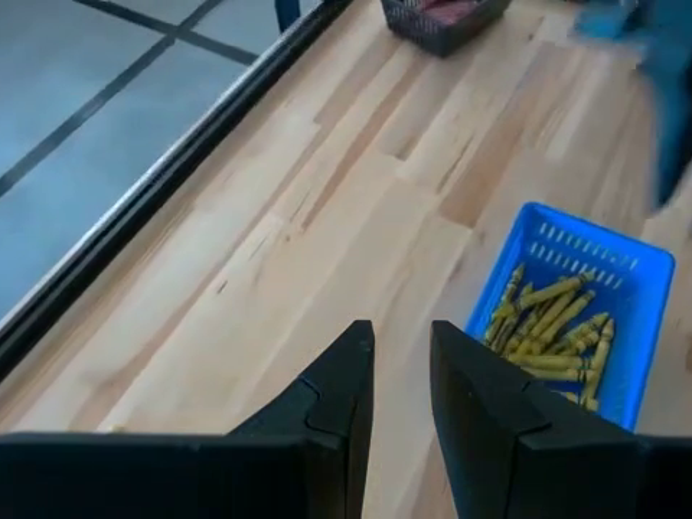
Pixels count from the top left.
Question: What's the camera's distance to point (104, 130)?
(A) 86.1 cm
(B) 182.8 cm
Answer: (B)

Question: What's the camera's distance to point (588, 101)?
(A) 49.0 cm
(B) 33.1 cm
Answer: (A)

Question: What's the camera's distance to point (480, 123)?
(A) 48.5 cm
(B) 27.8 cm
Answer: (A)

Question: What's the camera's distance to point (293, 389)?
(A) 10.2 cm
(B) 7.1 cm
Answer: (B)

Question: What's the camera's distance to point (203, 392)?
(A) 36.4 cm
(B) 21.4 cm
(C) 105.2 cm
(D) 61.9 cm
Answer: (A)

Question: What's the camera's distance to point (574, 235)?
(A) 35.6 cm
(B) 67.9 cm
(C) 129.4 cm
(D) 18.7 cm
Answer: (A)

